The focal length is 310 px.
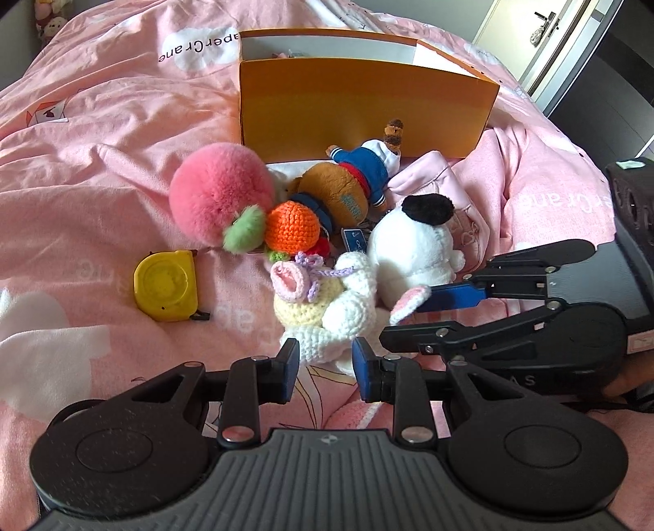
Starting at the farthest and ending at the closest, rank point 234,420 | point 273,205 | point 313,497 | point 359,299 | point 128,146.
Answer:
point 128,146 → point 273,205 → point 359,299 → point 234,420 → point 313,497

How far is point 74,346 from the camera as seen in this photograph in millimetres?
124

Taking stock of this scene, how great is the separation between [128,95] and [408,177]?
0.38 m

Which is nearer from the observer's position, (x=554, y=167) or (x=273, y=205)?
(x=273, y=205)

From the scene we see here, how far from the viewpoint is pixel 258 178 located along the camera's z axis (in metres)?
0.21

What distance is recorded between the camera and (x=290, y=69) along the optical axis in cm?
23.2

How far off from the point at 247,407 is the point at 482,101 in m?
0.39

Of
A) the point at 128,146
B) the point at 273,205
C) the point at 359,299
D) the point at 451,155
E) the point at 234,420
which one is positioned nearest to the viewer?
the point at 234,420

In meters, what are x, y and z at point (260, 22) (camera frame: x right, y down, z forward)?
(-0.130, -0.474, 0.424)

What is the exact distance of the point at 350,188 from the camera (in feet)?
0.88

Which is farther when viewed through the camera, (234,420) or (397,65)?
(397,65)

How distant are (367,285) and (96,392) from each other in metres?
0.18

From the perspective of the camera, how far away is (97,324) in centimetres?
15.5

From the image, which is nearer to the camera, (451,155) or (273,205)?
(273,205)

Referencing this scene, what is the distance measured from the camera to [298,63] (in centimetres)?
22.8

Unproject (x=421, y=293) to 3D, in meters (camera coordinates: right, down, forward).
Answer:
(0.061, 0.014, 0.194)

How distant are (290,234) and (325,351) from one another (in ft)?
0.28

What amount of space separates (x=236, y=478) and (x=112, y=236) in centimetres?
22.5

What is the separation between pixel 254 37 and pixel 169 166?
277 millimetres

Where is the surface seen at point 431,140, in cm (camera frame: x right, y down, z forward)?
(12.6, -16.1, 33.3)

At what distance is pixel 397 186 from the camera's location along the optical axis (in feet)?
0.94

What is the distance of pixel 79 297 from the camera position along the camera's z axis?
152 mm

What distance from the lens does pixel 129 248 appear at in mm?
205
